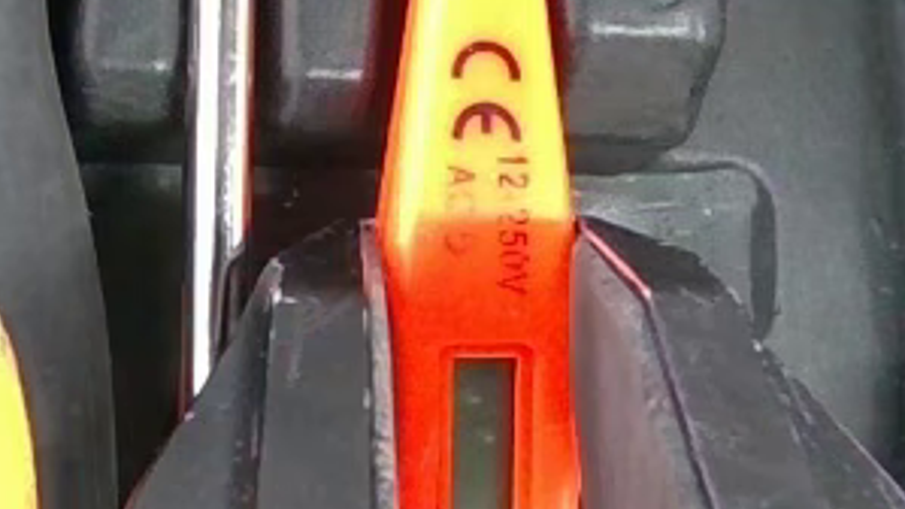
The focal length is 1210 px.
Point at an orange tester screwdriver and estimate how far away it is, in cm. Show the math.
Position in the image: (473, 222)
Opposite edges: (382, 202), (570, 200)
Apparent span = √((570 − 382)² + (202 − 200)²) = 188 px
Actual span ≈ 1.5 cm
Depth = focal length × actual span / apparent span = 1210 × 1.5 / 188 = 9.7 cm
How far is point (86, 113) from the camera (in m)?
0.09
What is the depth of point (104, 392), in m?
0.09
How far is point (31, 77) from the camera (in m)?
0.09
